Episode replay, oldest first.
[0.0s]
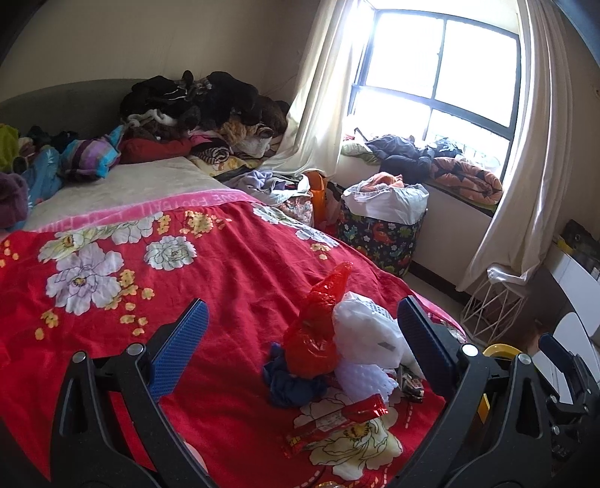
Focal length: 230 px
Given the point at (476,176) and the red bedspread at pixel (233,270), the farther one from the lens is the point at (476,176).
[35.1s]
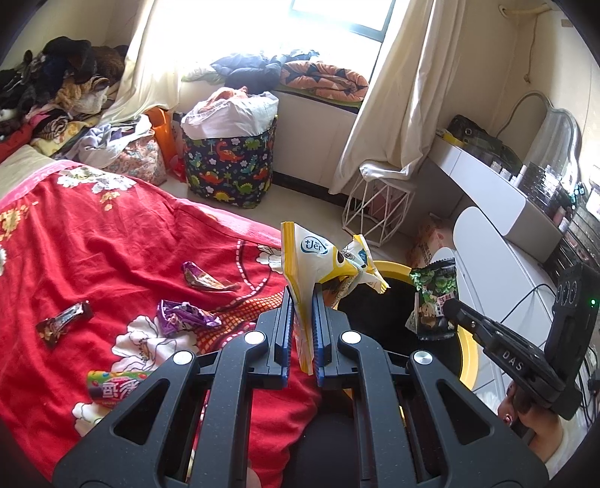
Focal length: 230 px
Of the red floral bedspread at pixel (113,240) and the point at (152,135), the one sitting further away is the point at (152,135).
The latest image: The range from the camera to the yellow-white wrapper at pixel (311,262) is 0.1 metres.
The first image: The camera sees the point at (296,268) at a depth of 0.4 metres.
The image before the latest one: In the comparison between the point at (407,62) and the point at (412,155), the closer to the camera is the point at (412,155).
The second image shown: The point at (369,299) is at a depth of 0.4 metres.
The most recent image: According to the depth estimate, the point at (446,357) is 0.3 metres from the camera.
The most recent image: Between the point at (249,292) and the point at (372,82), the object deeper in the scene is the point at (372,82).
